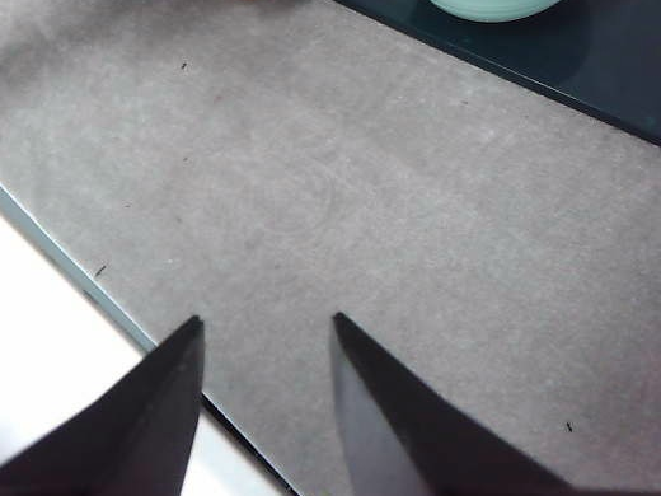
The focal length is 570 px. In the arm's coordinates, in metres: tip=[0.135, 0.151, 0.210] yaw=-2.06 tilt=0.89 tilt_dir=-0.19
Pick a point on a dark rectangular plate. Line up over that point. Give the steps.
Dark rectangular plate: at (589, 52)
Spot straight below the gripper: (392, 424)
Offset right in the picture ≈ 0.128 m
Offset up in the picture ≈ 0.194 m
Picture right, in the arm's axes = (cos(yaw), sin(yaw)) = (cos(-2.06), sin(-2.06)) = (-0.470, -0.883)
Picture up, in the arm's axes = (-sin(yaw), cos(yaw)) = (0.883, -0.470)
Move = offset right · picture right + offset up · picture up = 0.128 · (-0.470, -0.883) + 0.194 · (0.883, -0.470) = (0.111, -0.204) m
Goal = tip + move = (0.135, 0.151) + (0.111, -0.204) = (0.246, -0.053) m
Length of the move = √(0.111² + (-0.204)²) = 0.232 m
Lined up to begin with (within 0.02 m)? 0.232 ≥ 0.02, so no
